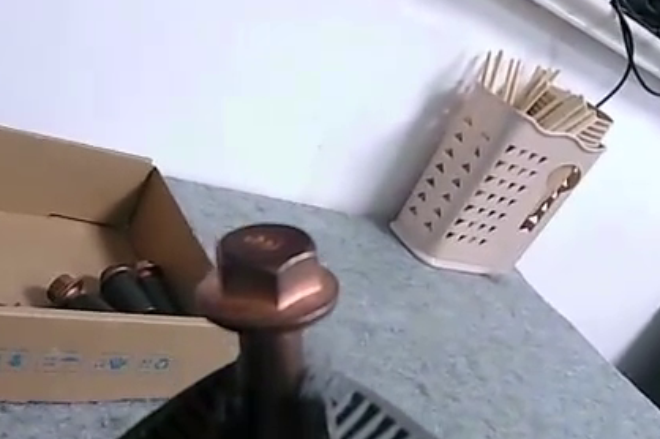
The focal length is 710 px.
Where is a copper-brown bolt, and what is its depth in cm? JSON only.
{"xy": [269, 289], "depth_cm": 11.1}
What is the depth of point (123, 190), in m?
0.434
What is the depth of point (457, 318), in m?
0.604
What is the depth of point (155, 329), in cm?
31.4
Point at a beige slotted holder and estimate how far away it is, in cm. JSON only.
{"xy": [501, 174], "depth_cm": 64.4}
